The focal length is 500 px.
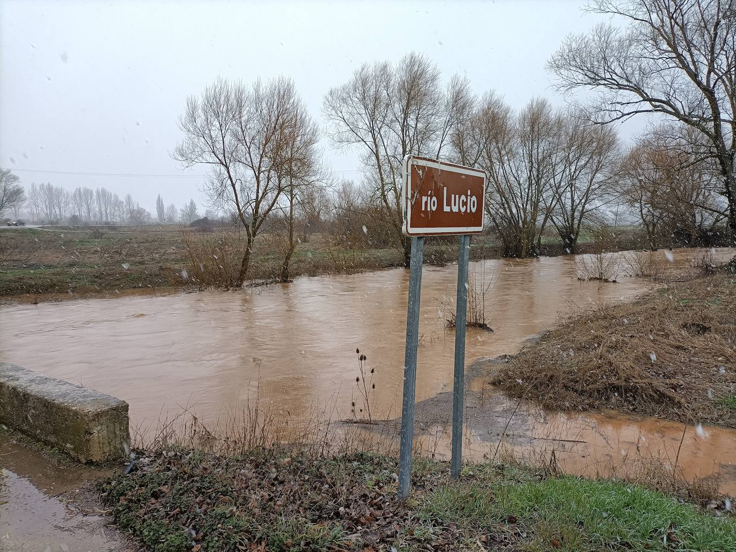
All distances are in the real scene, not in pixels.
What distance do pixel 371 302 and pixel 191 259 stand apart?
24.6 ft

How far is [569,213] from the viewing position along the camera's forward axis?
129ft

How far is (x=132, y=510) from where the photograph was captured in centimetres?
321

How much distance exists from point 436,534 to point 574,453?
3.26 metres

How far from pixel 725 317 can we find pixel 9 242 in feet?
95.9

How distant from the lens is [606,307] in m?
11.6

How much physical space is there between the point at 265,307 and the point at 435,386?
9.49 m

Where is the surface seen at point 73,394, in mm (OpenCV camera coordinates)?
(-2408, 969, 4086)

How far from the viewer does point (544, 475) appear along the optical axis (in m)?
4.27

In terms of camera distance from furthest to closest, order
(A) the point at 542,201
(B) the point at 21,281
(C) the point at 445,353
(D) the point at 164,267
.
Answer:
(A) the point at 542,201 → (D) the point at 164,267 → (B) the point at 21,281 → (C) the point at 445,353

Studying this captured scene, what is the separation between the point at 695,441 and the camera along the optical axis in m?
5.68

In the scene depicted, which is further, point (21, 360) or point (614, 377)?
point (21, 360)

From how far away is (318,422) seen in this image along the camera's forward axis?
19.5 feet

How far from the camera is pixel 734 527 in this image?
3.01m

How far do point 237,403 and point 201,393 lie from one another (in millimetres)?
868

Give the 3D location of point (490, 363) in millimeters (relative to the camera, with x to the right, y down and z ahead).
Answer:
(2331, 1656, 9469)

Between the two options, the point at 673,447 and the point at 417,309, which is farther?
the point at 673,447

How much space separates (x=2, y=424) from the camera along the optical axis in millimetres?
4371

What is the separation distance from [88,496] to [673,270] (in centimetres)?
2544

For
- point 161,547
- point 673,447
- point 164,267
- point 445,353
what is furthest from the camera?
point 164,267

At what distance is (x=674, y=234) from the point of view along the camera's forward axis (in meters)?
35.4

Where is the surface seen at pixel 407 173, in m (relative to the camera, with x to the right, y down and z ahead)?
(0.22, -0.55, 2.69)

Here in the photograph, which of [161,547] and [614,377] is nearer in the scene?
[161,547]
